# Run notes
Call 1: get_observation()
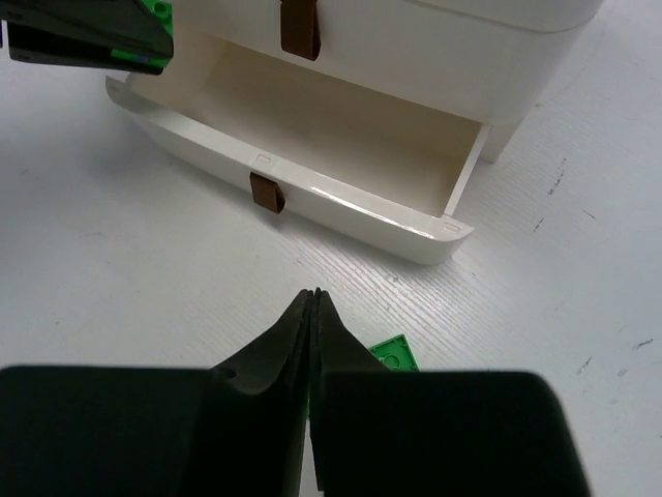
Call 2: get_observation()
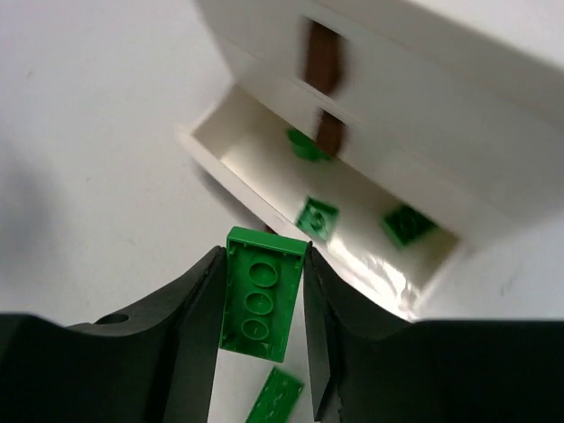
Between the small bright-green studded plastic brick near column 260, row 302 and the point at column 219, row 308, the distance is 0.03 m.
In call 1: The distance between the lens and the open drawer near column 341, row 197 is 0.25 m.
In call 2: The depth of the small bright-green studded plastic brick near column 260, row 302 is 0.15 m.
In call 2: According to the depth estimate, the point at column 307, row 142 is 0.33 m from the camera.
